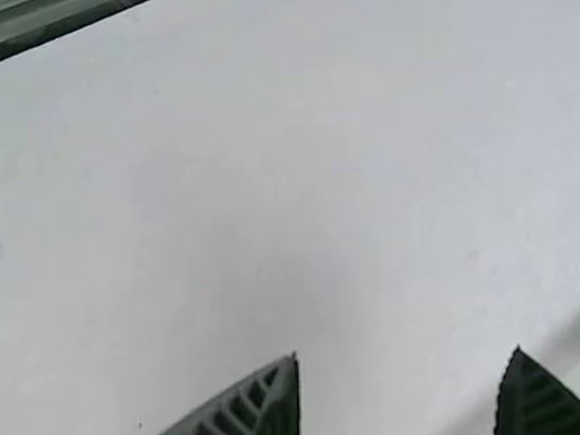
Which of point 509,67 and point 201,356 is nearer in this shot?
point 201,356

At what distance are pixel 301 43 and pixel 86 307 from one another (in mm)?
220

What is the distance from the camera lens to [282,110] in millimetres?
429

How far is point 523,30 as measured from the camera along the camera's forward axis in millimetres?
459

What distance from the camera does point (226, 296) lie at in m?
0.350

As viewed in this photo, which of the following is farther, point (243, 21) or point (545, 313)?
point (243, 21)

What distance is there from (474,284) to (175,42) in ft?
0.847

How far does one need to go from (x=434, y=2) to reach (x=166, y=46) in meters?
0.182

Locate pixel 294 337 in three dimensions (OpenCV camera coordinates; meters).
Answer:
(0.002, 0.056, 0.333)

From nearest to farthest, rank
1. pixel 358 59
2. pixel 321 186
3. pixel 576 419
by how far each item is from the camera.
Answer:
pixel 576 419 < pixel 321 186 < pixel 358 59

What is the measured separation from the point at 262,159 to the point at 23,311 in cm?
14.6

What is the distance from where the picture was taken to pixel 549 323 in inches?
12.83

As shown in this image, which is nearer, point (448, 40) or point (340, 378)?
point (340, 378)

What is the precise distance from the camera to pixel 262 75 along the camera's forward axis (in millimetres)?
450

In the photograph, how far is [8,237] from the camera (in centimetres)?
38.5

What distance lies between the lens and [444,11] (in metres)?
0.477

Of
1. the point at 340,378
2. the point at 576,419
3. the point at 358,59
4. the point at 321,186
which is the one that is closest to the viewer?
the point at 576,419

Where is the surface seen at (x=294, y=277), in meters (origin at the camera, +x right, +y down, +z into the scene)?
(0.002, 0.029, 0.354)

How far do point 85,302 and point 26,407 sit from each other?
0.182 ft

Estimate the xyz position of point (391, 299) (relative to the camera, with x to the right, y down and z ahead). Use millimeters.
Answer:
(49, 39, 341)

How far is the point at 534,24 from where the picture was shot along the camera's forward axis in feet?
1.518

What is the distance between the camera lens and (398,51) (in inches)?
17.92

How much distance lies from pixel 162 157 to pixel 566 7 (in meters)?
0.283
